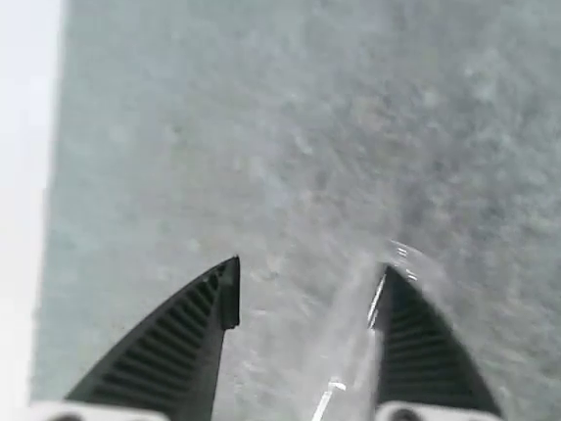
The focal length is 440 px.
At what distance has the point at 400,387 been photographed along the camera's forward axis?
0.08 meters

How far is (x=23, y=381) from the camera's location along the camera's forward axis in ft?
1.57

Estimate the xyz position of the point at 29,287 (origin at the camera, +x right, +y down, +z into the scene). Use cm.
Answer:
(-26.2, 8.0, 47.0)

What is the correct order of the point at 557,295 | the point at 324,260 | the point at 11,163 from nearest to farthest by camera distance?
the point at 557,295 < the point at 324,260 < the point at 11,163

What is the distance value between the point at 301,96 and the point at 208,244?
0.12 meters

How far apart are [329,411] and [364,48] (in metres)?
0.19

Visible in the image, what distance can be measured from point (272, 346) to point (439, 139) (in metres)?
0.15

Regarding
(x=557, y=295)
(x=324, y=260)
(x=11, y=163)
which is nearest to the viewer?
(x=557, y=295)

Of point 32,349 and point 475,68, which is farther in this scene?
point 32,349

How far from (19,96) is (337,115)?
0.37m

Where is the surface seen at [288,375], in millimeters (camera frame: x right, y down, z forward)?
(5, 94, 253)

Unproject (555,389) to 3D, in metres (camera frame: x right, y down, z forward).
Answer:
(0.105, 0.068, 0.167)

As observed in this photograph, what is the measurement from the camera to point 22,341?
0.47 m

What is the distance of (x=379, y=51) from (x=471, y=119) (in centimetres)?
5.7

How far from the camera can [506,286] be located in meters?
0.18

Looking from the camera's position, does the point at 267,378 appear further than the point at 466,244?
Yes

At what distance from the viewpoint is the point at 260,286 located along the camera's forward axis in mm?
263

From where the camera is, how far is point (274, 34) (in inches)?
9.99

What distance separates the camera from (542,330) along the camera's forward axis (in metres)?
0.17

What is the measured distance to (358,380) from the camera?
22.3cm

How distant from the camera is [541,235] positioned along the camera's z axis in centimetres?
16.9

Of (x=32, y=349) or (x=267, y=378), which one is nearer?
(x=267, y=378)

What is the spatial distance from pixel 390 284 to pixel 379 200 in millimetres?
98
